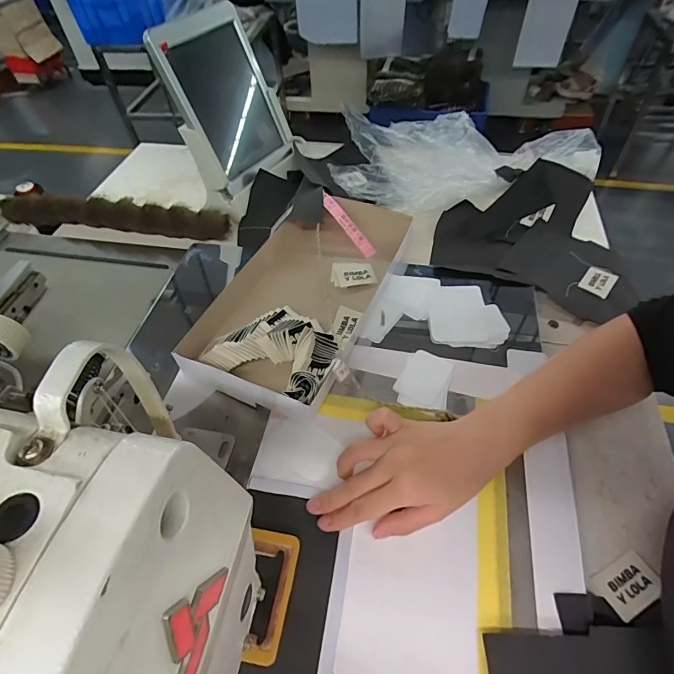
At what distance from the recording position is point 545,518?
35.5cm

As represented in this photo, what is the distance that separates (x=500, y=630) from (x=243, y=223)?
55.1 centimetres

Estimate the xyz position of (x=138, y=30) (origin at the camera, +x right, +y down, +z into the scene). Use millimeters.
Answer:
(-797, -1232, 1692)

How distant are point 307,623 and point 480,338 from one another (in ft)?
1.039

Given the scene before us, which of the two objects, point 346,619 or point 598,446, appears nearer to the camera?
point 346,619

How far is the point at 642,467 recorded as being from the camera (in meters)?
0.392

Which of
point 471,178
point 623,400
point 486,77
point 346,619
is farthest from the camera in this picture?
point 486,77

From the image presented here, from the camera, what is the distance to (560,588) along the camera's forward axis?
1.053ft

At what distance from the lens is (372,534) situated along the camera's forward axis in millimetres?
340

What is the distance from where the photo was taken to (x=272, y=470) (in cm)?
38.0

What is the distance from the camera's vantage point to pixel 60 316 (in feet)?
1.630

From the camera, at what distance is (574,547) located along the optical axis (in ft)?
1.122

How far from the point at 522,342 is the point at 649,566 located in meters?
0.226

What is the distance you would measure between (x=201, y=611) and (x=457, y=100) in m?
2.430

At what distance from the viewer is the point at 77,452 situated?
4.97 inches

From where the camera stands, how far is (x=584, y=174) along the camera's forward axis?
0.628 meters

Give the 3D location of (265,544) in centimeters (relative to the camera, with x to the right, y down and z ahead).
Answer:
(-5.5, 15.9, 32.3)

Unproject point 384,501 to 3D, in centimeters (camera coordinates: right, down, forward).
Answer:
(3.7, 12.7, 32.4)

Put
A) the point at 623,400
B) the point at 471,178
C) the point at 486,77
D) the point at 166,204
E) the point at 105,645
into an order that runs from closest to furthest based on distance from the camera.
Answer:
the point at 105,645
the point at 623,400
the point at 471,178
the point at 166,204
the point at 486,77

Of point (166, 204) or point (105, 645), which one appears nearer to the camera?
point (105, 645)

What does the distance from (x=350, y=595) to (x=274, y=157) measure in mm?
563

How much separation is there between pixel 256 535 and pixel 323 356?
0.183 metres

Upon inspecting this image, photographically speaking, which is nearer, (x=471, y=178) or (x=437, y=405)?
(x=437, y=405)
